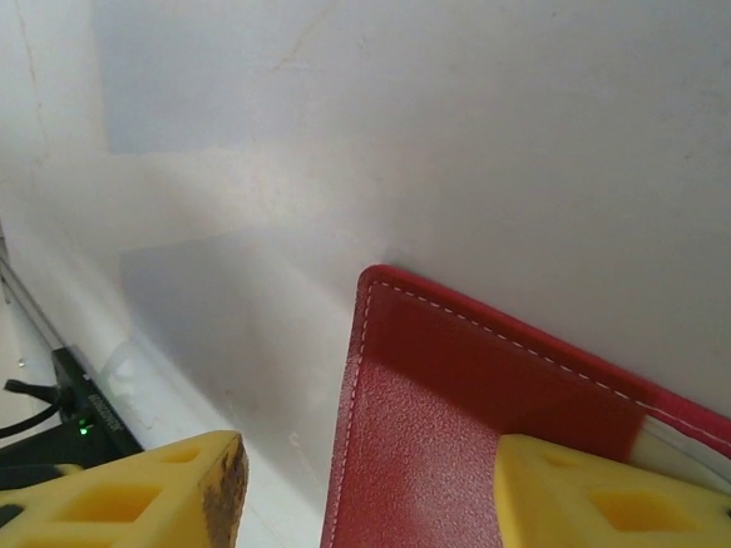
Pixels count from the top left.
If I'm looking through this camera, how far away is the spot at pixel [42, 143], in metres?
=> About 0.29 metres.
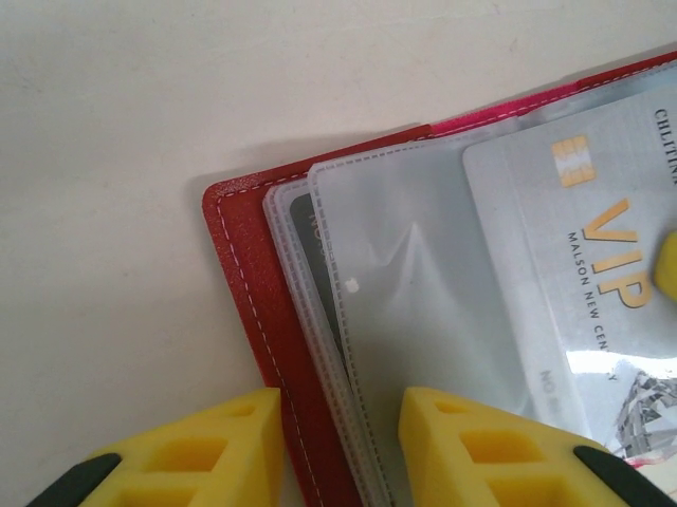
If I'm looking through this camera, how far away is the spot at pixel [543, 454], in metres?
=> About 0.06 metres.
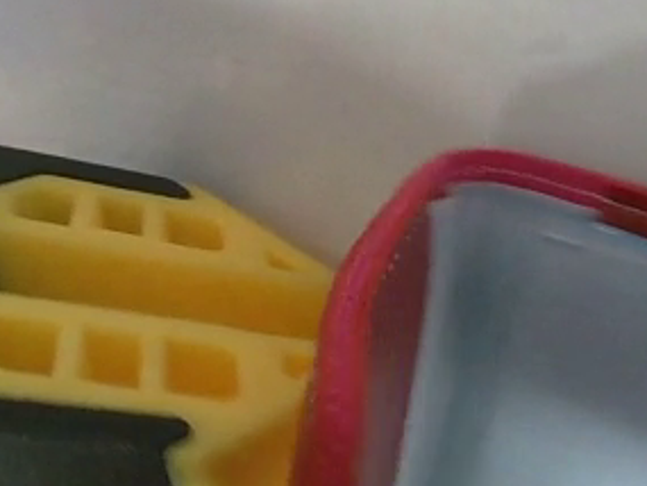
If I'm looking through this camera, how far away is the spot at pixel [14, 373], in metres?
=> About 0.10 metres.
